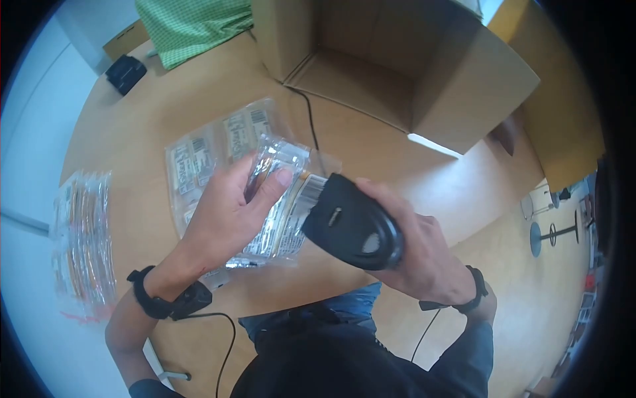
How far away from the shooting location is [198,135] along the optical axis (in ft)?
1.133

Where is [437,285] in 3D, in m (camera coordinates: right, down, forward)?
(0.135, 0.078, 0.155)

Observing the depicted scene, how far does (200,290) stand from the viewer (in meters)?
0.215

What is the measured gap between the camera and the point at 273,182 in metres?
0.188

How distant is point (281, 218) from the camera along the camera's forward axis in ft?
0.738

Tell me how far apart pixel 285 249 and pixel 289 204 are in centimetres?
5.6

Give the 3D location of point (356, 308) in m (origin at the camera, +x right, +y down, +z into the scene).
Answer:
(0.147, 0.268, 0.471)

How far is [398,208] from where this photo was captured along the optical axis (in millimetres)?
147

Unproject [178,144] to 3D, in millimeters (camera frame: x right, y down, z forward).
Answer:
(-243, -122, 341)

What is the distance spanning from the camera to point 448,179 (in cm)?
32.5

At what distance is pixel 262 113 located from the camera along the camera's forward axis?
0.351 m

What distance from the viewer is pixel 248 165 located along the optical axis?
180 mm

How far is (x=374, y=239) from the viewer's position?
0.501 feet
